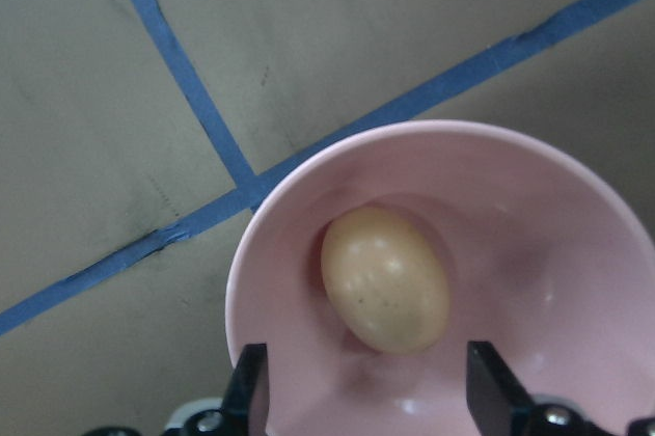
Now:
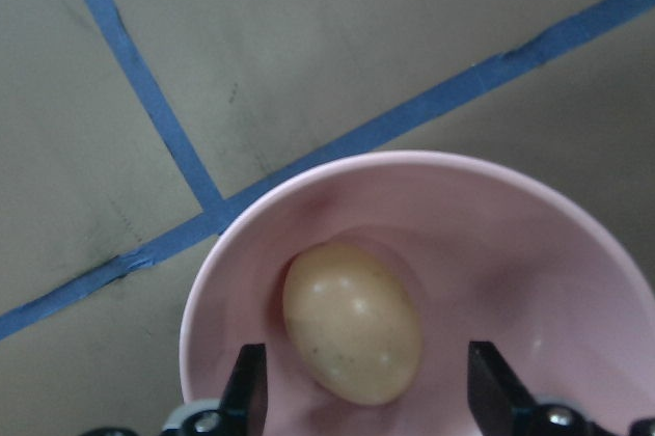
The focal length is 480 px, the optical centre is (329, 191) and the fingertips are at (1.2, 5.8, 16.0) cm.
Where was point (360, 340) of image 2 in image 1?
[393, 295]
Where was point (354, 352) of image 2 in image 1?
[388, 306]
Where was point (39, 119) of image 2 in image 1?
[83, 103]
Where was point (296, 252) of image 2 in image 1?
[330, 219]
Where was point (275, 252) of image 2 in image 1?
[310, 219]
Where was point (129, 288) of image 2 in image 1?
[167, 259]
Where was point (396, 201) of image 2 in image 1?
[420, 171]
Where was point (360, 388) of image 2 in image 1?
[394, 340]
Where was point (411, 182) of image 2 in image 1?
[434, 151]
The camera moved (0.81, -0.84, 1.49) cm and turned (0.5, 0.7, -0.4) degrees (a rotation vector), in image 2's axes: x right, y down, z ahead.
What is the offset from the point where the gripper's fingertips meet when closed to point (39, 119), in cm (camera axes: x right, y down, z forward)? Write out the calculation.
In image 1: (83, 103)
Lens distortion: small
Corrected for the turn = (83, 103) rotated by (-0.5, -0.7, 0.4) degrees = (77, 105)
Shift in x = 77 − 39 = 38 px
Pixels from centre = 77 − 329 = -252 px
Depth = (focal length × move right − pixels from centre × move ahead) / shift = (480 × 0.81 − (-252) × 1.49) / 38 = (388.8 − (-375.48)) / 38 = 764.28 / 38 = 20.1 cm
Right of the camera = (x − centre x) × depth / focal length = (39 − 329) × 20.1 / 480 = -12.1 cm
Down from the camera = (y − centre y) × depth / focal length = (119 − 191) × 20.1 / 480 = -3.0 cm
From the fingertips = (right, down, depth) − fingertips = (-12.1, -3.0, 20.1) − (1.2, 5.8, 16.0) = (-13.3, -8.8, 4.1) cm
Between the fingers? no
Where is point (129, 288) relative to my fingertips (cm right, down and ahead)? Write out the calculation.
In image 1: (167, 259)
Lens distortion: small
Corrected for the turn = (167, 259) rotated by (-0.5, -0.7, 0.4) degrees = (160, 262)
Shift in x = 160 − 129 = 31 px
Pixels from centre = 160 − 329 = -169 px
Depth = (focal length × move right − pixels from centre × move ahead) / shift = (480 × 0.81 − (-169) × 1.49) / 31 = (388.8 − (-251.81)) / 31 = 640.61 / 31 = 20.7 cm
Right of the camera = (x − centre x) × depth / focal length = (129 − 329) × 20.7 / 480 = -8.6 cm
Down from the camera = (y − centre y) × depth / focal length = (288 − 191) × 20.7 / 480 = 4.2 cm
From the fingertips = (right, down, depth) − fingertips = (-8.6, 4.2, 20.7) − (1.2, 5.8, 16.0) = (-9.8, -1.6, 4.7) cm
Between the fingers? no
